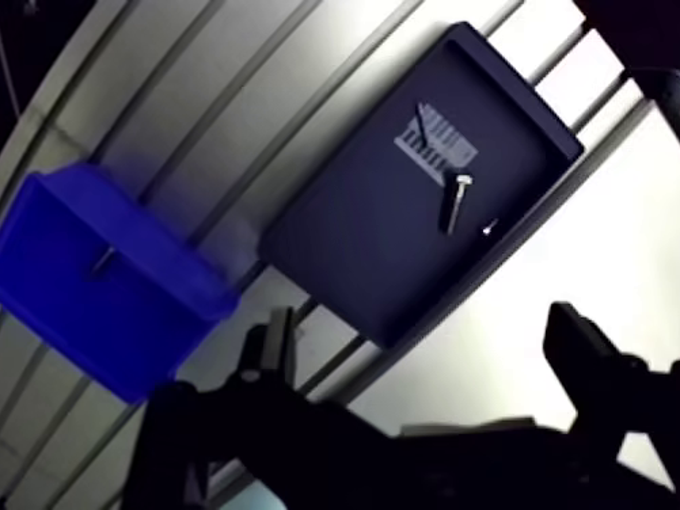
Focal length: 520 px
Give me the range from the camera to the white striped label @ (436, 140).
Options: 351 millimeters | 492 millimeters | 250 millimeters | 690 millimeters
351 millimeters
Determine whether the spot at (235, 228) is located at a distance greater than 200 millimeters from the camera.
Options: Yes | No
Yes
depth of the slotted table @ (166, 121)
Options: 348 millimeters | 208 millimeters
348 millimeters
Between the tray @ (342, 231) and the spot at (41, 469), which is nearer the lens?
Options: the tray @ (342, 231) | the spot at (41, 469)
the tray @ (342, 231)
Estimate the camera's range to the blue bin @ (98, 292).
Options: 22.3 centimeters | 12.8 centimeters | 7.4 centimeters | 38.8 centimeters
38.8 centimeters
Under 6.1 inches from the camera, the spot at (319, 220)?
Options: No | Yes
No
